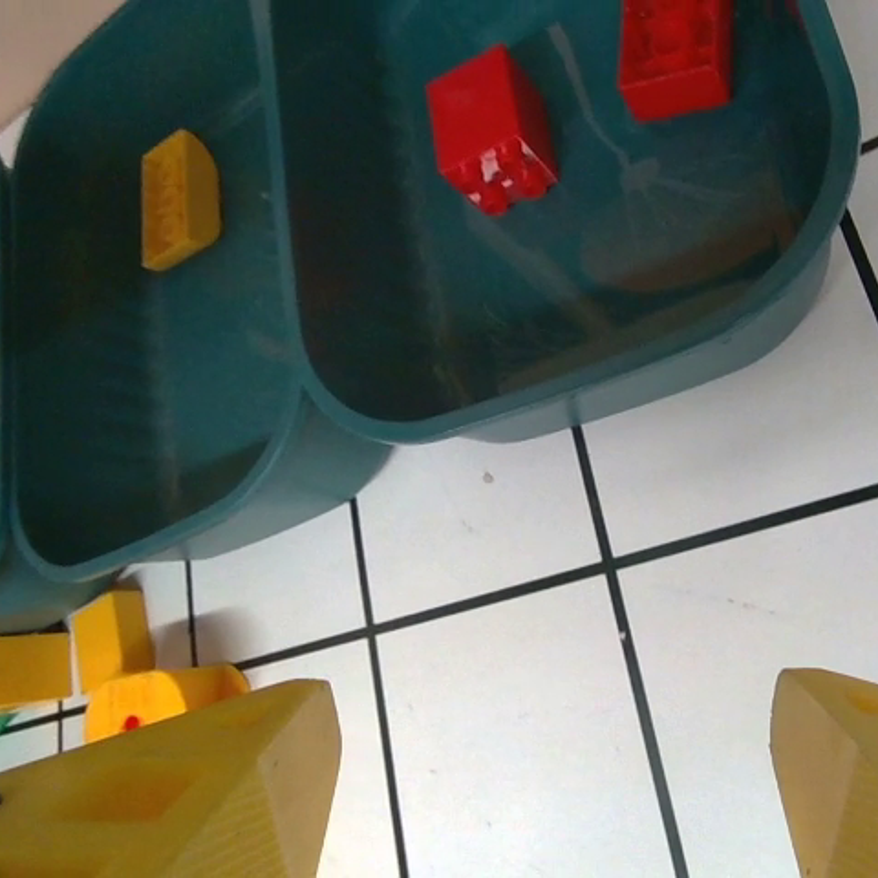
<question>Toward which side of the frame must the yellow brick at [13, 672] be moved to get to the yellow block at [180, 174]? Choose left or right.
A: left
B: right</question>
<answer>B</answer>
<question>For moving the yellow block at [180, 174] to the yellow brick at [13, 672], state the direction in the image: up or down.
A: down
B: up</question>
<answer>A</answer>
